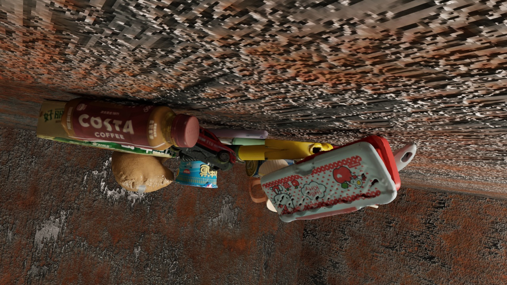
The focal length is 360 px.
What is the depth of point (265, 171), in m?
0.834
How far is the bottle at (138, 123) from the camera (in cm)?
46.7
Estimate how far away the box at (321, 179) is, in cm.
48.7
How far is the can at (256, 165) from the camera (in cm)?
96.0
